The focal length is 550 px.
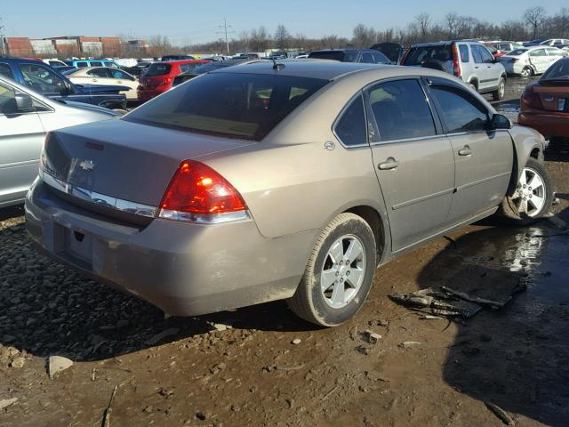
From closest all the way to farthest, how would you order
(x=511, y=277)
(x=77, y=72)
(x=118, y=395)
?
(x=118, y=395) < (x=511, y=277) < (x=77, y=72)

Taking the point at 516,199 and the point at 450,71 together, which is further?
the point at 450,71

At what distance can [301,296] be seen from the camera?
319 centimetres

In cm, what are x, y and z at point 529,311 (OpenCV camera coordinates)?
(164, 66, 365)

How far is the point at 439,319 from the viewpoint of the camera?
3.56 metres

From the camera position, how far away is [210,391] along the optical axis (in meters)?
2.84

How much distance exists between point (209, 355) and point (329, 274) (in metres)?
0.86

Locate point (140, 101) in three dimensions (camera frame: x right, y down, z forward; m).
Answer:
(-4.59, -3.57, 17.44)

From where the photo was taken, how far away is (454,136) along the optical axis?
165 inches

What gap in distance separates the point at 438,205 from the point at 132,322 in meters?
2.33

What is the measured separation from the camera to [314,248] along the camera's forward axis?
10.2 ft

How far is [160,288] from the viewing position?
273 centimetres

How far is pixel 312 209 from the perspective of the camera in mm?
3045

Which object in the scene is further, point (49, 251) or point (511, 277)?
point (511, 277)

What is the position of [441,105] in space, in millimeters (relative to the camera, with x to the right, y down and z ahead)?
(1217, -838, 4227)

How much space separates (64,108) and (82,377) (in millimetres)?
3768

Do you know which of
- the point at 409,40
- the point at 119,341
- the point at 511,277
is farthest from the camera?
the point at 409,40

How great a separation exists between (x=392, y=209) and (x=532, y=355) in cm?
120

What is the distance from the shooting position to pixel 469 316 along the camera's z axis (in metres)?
3.56

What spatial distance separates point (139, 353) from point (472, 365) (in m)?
1.91

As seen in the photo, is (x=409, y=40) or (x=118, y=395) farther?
(x=409, y=40)

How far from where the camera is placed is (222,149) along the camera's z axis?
9.54 ft

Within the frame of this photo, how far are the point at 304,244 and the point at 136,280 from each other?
3.02 ft
